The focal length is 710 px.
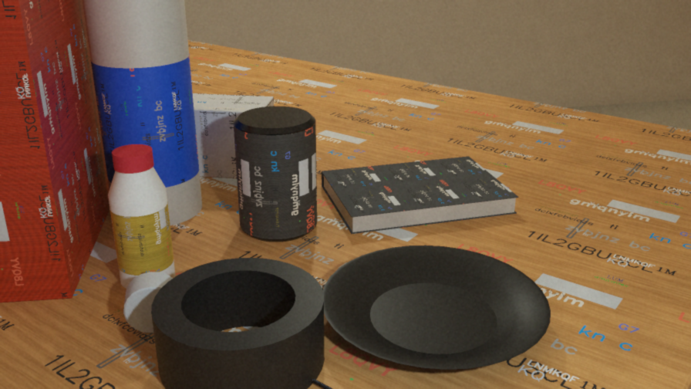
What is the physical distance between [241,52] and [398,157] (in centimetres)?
63.0

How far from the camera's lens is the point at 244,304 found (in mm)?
520

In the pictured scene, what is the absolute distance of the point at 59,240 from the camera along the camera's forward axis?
0.541 metres

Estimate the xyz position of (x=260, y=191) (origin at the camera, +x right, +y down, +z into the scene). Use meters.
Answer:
(-0.076, -0.003, 0.629)

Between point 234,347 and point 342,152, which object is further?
point 342,152

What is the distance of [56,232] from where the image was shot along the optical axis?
1.766 feet

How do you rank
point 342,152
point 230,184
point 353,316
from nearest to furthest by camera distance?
point 353,316
point 230,184
point 342,152

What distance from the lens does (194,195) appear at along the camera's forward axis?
2.285ft

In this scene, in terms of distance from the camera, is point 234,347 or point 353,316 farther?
point 353,316

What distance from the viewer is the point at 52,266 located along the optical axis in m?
0.549

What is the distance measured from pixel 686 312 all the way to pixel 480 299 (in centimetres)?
15.8

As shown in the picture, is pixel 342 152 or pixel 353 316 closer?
pixel 353 316

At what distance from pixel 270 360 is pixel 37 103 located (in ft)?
0.809

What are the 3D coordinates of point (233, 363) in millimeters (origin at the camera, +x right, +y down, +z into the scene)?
(-68, 102, 426)

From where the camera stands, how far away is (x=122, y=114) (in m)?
0.633

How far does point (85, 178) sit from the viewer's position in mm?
624

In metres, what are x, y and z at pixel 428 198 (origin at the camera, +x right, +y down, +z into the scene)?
(0.082, 0.004, 0.697)

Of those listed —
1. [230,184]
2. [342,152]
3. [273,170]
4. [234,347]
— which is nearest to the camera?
[234,347]

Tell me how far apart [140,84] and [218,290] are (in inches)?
8.63

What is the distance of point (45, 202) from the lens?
0.528m

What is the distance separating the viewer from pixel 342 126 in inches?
37.85

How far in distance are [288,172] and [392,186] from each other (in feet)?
0.467

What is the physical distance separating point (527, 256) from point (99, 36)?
42.0 centimetres
